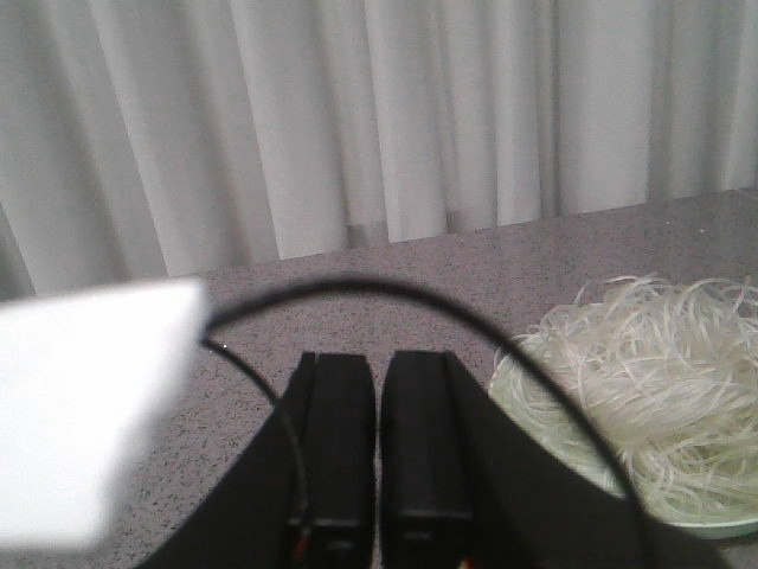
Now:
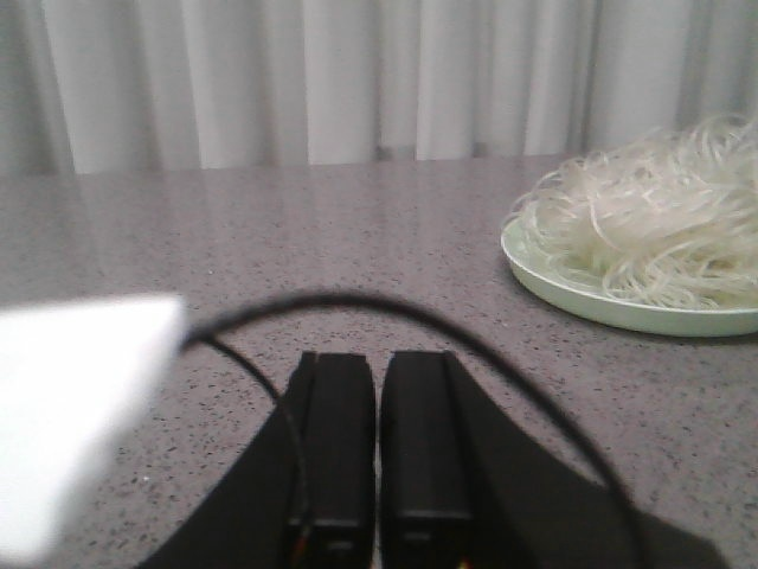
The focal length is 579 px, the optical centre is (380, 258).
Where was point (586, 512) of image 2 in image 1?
on the gripper
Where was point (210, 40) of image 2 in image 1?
[159, 152]
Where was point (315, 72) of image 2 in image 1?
[274, 171]
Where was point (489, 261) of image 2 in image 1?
hidden
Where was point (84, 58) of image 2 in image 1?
[28, 183]
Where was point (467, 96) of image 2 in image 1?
[433, 174]
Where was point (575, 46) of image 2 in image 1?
[537, 112]
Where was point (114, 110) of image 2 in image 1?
[67, 228]
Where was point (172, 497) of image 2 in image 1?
out of view
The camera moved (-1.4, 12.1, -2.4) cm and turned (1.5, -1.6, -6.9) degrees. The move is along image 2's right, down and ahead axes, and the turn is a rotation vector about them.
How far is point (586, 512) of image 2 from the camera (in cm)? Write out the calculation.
Match in image 1: it moves with the camera, so can't triangulate
Depth ≈ 6.6 cm
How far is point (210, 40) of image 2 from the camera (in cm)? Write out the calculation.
Match in image 1: (159, 152)
Lens distortion: small
With the camera's turn undone = (159, 152) rotated by (-1.5, 1.6, 6.9) degrees = (191, 144)
Parallax in y = 144 - 40 = 104 px
Pixels from centre = 144 - 258 = -114 px
Depth = (focal length · move down - pixels from centre · move ahead) / parallax = (579 · 12.1 - (-114) · (-2.4)) / 104 = (7005.9 - 273.6) / 104 = 6732.3 / 104 = 64.7 cm
